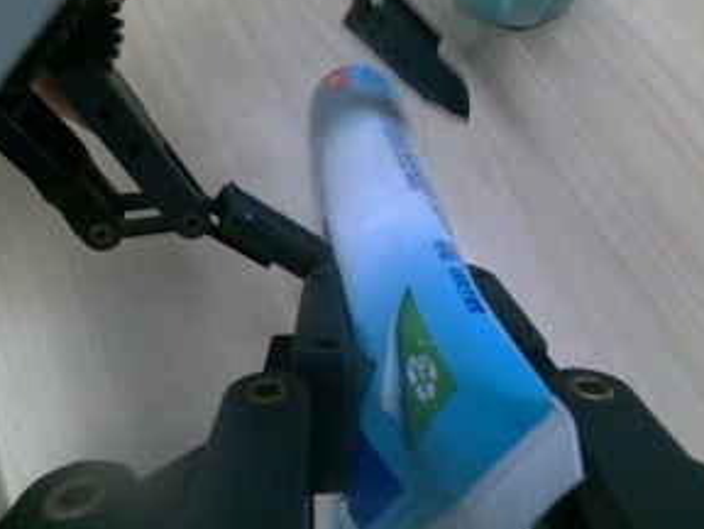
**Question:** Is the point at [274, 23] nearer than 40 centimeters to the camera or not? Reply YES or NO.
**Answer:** YES

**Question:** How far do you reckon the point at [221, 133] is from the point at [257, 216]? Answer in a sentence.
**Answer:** The distance is about 14.9 centimeters.

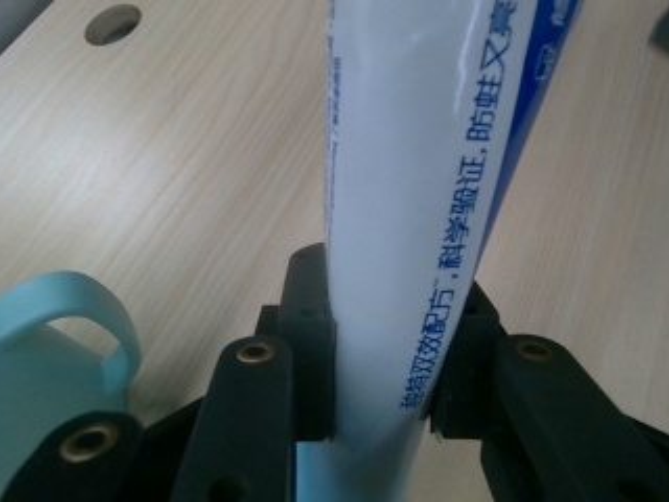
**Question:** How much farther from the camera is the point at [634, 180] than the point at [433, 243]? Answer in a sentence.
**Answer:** I'd say 16.0 centimeters.

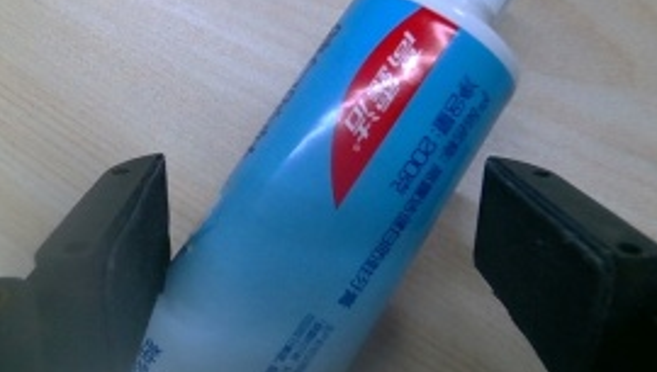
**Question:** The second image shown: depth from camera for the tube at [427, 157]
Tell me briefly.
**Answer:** Depth: 5.8 centimeters.

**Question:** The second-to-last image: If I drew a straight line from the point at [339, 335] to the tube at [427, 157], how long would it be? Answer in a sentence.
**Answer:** My estimate is 3.5 centimeters.

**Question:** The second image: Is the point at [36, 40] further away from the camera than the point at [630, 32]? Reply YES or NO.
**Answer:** YES

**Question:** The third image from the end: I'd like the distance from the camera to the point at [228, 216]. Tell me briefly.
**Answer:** 14.7 centimeters from the camera.

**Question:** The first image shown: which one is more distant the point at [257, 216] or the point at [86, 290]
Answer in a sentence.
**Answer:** The farther one is the point at [86, 290].

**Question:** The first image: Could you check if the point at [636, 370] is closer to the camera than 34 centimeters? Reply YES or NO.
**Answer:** YES

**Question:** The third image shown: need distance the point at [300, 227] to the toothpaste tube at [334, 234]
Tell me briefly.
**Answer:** 0.6 centimeters or so.

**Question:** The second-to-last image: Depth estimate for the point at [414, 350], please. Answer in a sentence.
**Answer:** It's roughly 7.5 centimeters from the lens.

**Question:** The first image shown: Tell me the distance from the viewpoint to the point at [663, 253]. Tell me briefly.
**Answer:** 24.1 centimeters from the camera.

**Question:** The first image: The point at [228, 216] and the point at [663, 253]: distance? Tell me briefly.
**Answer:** Around 20.0 centimeters, point to point.

